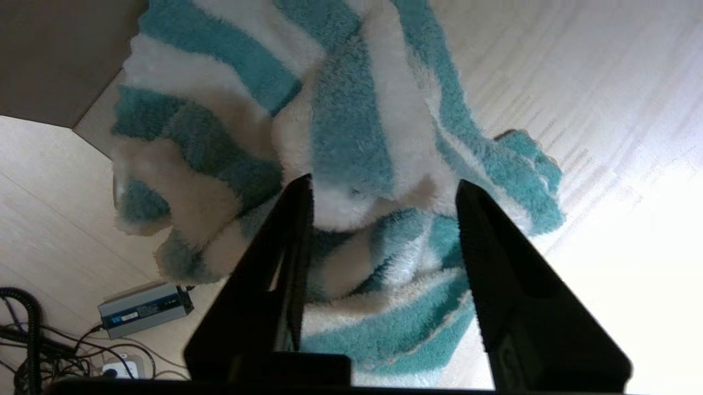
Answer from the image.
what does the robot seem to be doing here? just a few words picking up or handling a towel
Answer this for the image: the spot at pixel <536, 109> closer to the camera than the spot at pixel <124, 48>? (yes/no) no
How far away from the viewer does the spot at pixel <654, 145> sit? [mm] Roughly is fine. 251 mm
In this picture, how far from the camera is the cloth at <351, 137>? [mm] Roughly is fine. 143 mm
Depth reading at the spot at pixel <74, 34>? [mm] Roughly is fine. 171 mm
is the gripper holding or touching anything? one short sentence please the gripper is open with striped fabric between or just beyond its fingers, and it doesn't clearly have a grip on it.
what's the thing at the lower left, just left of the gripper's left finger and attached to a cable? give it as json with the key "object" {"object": "small grey box with a blue label"}
